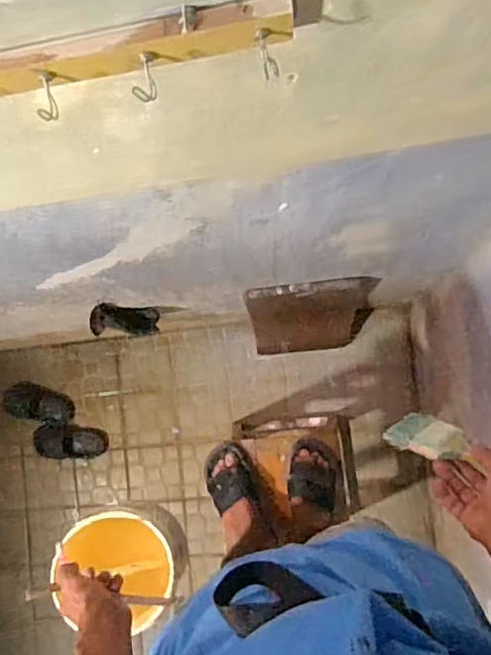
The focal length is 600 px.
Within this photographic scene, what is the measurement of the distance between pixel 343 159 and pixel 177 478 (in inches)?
63.18

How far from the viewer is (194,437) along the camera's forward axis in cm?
215.8

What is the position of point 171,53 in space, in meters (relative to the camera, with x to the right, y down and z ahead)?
(-0.063, -0.218, 0.498)

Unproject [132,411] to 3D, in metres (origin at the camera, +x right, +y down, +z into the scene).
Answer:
(-0.426, 0.317, 2.178)

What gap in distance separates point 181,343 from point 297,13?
67.88 inches

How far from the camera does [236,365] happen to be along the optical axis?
2.161 m

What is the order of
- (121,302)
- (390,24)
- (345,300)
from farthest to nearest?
(345,300) > (121,302) > (390,24)

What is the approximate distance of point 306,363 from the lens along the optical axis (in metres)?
2.170

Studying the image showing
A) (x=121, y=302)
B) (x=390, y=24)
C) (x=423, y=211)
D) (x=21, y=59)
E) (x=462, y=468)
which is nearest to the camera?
(x=21, y=59)

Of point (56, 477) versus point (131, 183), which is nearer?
point (131, 183)

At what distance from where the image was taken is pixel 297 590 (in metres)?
0.471

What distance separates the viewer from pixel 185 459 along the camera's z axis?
217.4 centimetres

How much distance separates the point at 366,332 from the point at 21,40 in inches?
68.97

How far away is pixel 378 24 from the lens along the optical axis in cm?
54.1

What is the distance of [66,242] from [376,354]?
4.413 ft

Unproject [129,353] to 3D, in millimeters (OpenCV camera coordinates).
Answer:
(-439, 105, 2200)

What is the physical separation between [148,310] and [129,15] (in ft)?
3.800

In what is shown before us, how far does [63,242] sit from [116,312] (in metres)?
0.581

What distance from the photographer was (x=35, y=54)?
483mm

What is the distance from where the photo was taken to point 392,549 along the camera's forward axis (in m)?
0.568

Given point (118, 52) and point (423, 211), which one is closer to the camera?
point (118, 52)

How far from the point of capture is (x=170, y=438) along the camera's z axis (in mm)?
2175

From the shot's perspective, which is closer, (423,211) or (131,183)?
(131,183)
